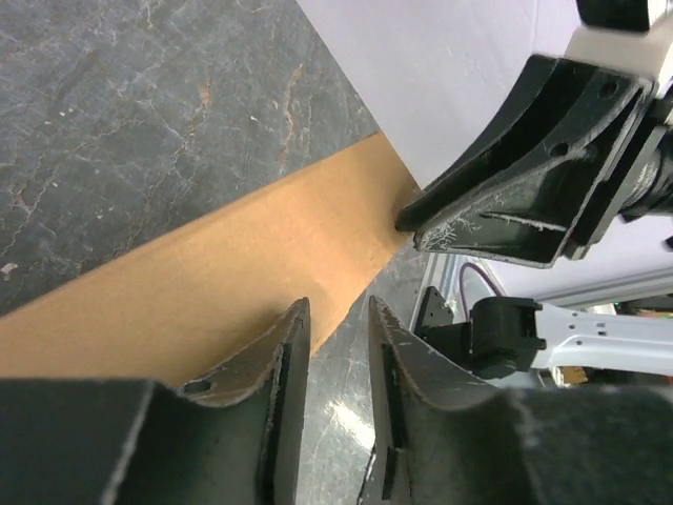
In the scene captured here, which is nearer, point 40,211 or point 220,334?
point 220,334

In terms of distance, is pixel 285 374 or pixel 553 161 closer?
pixel 285 374

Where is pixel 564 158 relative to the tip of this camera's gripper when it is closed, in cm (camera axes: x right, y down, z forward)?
(10.8, -6.5, 4.6)

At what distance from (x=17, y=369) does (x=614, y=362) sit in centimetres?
50.9

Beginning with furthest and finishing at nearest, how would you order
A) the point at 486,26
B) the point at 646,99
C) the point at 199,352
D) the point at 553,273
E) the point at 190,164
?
the point at 553,273 > the point at 486,26 > the point at 190,164 > the point at 646,99 > the point at 199,352

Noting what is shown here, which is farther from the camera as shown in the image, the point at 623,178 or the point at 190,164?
the point at 190,164

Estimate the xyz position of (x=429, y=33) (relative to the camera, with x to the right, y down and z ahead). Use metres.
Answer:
(0.121, -0.307, 0.571)

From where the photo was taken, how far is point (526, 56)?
554 mm

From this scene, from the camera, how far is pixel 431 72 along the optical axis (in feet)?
1.981

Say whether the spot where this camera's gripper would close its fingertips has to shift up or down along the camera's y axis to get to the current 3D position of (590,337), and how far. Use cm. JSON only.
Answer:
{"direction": "down", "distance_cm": 7.0}

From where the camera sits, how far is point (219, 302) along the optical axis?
0.460ft

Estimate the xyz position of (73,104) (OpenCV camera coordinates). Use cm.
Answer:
(-19.7, -10.9, 29.8)

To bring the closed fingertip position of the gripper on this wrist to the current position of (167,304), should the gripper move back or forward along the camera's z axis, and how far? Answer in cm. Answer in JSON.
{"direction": "back", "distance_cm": 2.1}

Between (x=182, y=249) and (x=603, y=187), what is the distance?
20.7 cm

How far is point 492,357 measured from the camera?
0.459m

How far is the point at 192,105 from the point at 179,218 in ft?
0.381

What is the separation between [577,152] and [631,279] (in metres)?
0.680

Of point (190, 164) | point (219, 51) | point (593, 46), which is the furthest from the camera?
point (219, 51)

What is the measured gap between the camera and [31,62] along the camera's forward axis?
0.932 ft

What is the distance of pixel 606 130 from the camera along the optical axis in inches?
7.70

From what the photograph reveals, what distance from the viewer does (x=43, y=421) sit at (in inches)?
1.28

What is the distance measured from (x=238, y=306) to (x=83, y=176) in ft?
0.719

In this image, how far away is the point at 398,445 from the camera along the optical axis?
6.8 centimetres

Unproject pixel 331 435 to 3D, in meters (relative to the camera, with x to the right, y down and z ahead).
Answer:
(-0.011, 0.176, 0.398)

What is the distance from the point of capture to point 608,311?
75.3 cm

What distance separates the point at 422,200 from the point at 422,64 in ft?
1.499

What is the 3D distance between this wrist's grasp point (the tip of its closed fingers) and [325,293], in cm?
3.0
